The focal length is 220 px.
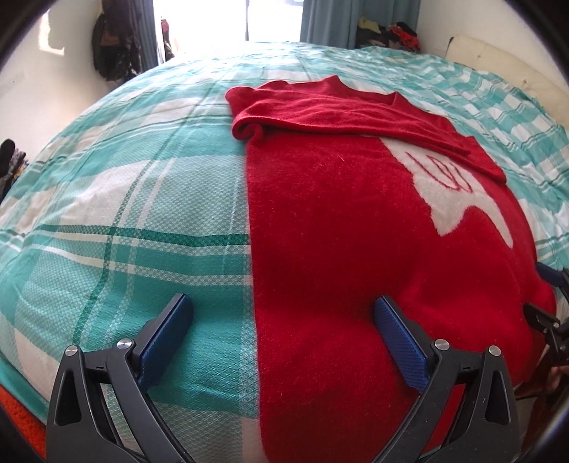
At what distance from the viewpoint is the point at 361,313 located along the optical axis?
0.302ft

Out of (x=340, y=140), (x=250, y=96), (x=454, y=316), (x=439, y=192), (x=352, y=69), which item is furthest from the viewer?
(x=352, y=69)

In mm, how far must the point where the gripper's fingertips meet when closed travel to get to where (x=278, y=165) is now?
81

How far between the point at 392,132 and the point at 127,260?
0.787 ft

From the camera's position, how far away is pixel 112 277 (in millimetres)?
96

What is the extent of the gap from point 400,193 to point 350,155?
4.8 centimetres

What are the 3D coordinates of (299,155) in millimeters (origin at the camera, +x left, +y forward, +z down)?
(-12, 148, -56)

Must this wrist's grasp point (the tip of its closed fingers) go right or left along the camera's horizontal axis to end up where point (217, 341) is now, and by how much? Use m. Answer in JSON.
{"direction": "left", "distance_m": 0.028}

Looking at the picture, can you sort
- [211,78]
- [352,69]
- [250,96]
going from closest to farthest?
[250,96]
[211,78]
[352,69]

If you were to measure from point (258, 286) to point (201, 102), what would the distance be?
0.279m

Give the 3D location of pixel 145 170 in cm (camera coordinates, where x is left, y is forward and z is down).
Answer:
(11.3, 15.1, -5.3)

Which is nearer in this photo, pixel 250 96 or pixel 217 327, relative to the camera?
pixel 217 327

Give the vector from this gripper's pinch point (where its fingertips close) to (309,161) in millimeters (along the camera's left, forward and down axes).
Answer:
(-19, 13, -85)

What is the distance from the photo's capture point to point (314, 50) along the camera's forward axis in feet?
2.500

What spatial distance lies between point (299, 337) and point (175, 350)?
0.177 ft

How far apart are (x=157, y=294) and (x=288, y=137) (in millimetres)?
146

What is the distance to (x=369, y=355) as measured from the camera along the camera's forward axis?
0.076m

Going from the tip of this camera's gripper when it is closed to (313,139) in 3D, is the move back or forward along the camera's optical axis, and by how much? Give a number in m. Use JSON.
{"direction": "forward", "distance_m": 0.035}

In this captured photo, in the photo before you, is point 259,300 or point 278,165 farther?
point 278,165

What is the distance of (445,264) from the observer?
96 millimetres

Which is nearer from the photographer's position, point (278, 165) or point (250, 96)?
point (278, 165)

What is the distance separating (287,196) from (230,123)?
139mm

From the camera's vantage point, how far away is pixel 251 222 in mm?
112

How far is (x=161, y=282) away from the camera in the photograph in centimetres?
10.0

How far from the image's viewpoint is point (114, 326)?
0.077m

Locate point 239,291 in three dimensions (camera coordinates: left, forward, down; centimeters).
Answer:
(2.0, 9.8, 2.6)

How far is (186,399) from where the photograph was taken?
0.211 feet
